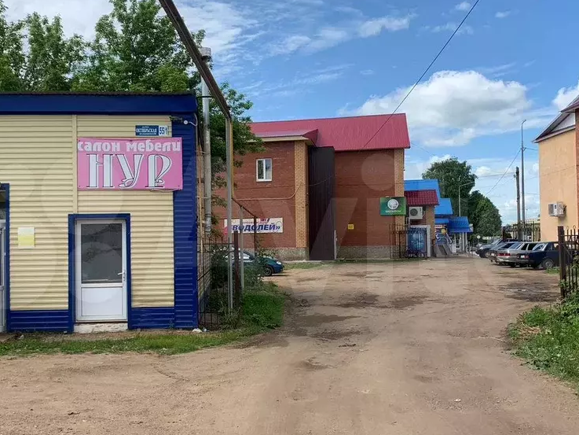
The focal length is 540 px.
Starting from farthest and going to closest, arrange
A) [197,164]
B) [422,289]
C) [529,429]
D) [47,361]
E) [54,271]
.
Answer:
1. [422,289]
2. [197,164]
3. [54,271]
4. [47,361]
5. [529,429]

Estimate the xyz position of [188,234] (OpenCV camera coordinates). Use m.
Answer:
(-1.91, 0.33, 10.12)

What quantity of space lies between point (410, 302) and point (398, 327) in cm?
407

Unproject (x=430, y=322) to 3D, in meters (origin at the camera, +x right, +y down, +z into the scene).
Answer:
(3.02, 2.27, 11.63)

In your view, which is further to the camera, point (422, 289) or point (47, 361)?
point (422, 289)

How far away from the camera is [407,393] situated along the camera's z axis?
645 cm

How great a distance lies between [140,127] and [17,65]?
12982 mm

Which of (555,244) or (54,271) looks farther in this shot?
(555,244)

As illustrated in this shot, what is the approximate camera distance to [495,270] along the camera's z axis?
26.9 metres

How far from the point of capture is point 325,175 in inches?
1440

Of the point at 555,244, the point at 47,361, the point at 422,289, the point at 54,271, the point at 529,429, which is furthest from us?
the point at 555,244

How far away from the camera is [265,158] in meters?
35.2

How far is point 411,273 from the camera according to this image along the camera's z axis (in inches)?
1017

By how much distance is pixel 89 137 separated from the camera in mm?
10028

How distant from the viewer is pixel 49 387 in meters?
6.53

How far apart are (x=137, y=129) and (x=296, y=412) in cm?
650

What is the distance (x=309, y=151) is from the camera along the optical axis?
119 feet

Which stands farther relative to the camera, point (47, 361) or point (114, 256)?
point (114, 256)

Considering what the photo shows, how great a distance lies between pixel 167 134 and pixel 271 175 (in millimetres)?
25115

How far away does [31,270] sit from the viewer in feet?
32.3

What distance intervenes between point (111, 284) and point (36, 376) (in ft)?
10.4

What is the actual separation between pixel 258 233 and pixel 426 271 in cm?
1150

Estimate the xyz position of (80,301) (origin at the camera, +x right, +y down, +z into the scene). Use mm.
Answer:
(-3982, 1601, 10018)
